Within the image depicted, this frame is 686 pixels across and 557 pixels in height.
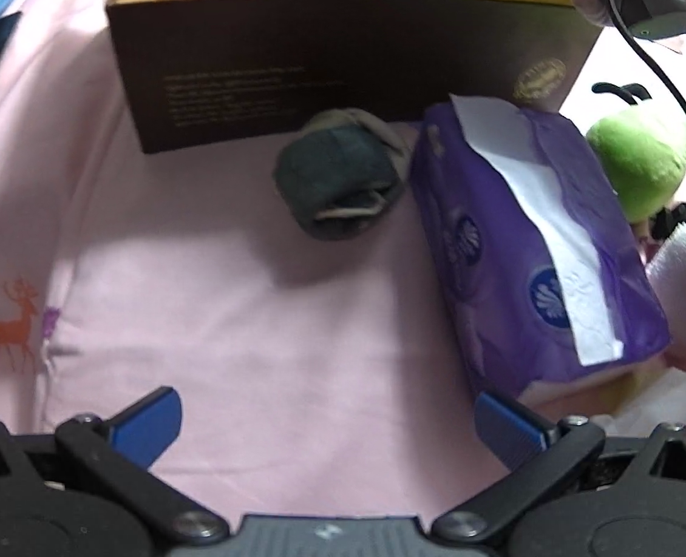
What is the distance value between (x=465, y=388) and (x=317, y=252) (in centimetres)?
10.6

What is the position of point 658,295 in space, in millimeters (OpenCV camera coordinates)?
(195, 10, 230)

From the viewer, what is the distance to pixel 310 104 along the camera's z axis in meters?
0.259

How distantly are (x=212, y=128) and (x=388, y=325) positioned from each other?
0.158 meters

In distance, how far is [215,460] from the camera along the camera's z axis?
0.620ft

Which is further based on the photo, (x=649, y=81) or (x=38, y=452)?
(x=649, y=81)

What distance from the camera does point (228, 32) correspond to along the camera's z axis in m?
0.194

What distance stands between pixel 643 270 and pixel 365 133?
0.543 ft

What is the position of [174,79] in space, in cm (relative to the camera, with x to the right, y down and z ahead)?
(-9.0, -10.7, 21.5)

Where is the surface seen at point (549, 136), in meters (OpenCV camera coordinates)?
(0.111, -0.077, 0.218)

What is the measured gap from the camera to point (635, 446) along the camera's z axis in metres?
0.074

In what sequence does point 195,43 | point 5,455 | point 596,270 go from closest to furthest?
point 5,455
point 596,270
point 195,43

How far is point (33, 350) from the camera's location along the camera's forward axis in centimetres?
27.0

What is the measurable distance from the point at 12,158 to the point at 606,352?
39.2 centimetres

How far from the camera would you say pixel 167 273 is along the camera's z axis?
0.753ft

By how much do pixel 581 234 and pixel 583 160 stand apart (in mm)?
67

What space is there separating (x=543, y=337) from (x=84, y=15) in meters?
0.484

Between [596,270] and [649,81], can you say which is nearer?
[596,270]

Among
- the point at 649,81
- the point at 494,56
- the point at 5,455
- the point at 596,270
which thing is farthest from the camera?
the point at 649,81

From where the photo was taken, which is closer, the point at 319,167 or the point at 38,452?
the point at 38,452

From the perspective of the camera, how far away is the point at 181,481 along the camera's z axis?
18.2cm

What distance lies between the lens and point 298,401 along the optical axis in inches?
8.15

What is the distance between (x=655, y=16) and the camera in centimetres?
14.4
